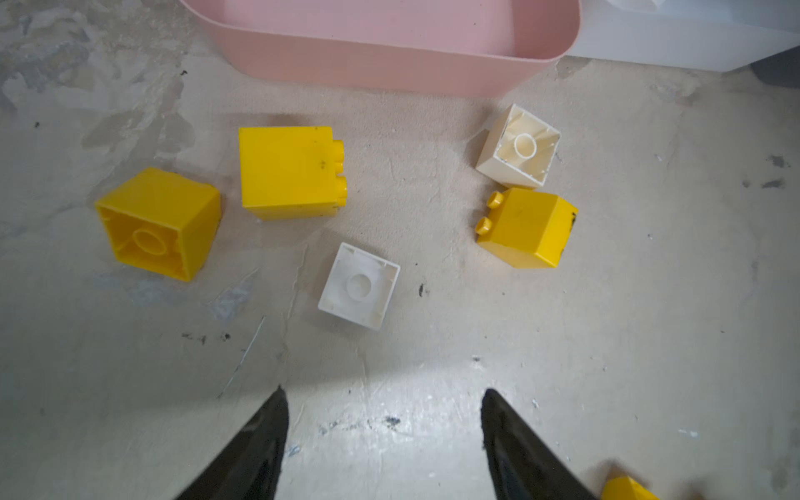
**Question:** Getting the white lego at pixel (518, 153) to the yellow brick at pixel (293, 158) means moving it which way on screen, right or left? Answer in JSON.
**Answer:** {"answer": "left"}

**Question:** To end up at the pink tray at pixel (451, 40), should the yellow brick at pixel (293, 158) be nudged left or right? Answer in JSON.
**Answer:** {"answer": "right"}

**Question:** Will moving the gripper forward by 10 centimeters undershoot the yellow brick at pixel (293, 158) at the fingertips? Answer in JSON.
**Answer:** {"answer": false}

